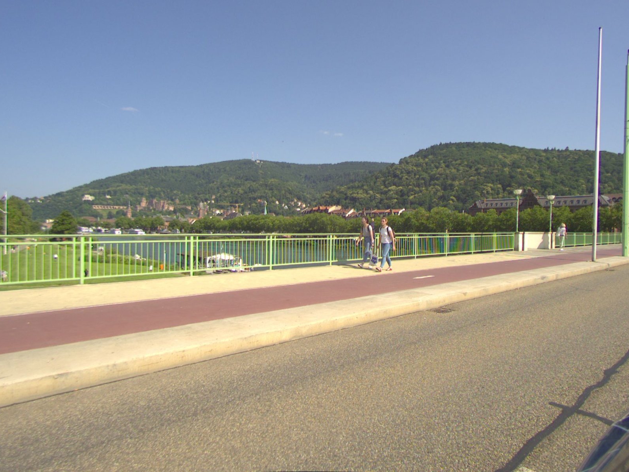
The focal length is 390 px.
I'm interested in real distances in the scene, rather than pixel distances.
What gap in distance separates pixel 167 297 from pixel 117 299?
84cm

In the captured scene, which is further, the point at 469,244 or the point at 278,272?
the point at 469,244

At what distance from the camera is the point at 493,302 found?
27.1 feet

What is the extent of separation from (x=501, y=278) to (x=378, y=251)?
3.50 metres

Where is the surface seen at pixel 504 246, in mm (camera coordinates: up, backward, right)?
(-555, -21774, 10519)

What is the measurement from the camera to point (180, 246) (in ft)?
31.8

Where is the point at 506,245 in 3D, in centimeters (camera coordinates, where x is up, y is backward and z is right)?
(-49, -2198, 1076)

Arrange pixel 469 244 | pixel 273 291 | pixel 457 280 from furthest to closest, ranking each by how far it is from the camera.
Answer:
pixel 469 244 → pixel 457 280 → pixel 273 291

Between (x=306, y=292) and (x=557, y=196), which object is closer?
(x=306, y=292)

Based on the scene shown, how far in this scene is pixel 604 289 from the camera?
9.99m

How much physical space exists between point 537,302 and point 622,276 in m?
7.18

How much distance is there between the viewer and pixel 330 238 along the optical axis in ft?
42.9

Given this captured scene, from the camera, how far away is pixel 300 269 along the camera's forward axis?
11650 mm

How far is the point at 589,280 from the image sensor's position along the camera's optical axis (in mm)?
11829

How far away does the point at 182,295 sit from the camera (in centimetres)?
723

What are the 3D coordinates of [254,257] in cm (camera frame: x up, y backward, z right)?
(-58, -1109, -171)

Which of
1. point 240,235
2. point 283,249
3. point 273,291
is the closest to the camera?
point 273,291

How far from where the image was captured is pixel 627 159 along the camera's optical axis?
21092mm

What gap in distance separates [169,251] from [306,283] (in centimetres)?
350

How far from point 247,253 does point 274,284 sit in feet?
7.91

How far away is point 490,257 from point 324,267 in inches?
356

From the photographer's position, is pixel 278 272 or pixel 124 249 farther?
pixel 278 272

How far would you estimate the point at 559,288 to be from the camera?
10.2 meters
